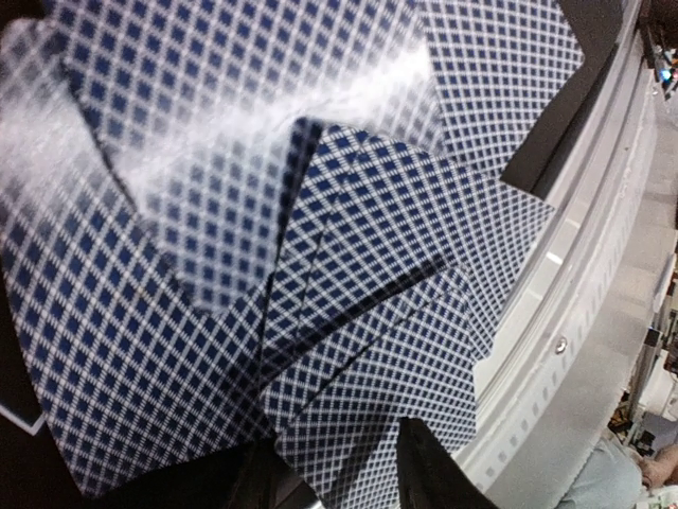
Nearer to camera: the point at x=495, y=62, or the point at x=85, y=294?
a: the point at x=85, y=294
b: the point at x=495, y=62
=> a
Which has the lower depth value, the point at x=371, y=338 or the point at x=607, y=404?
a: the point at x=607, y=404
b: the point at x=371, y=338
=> b
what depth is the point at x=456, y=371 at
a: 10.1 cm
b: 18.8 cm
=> a
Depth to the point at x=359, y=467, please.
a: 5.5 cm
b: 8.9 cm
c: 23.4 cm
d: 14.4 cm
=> b
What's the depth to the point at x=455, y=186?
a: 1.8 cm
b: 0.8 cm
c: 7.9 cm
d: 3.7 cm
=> c
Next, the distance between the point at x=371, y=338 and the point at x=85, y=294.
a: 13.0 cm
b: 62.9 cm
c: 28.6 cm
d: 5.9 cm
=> d
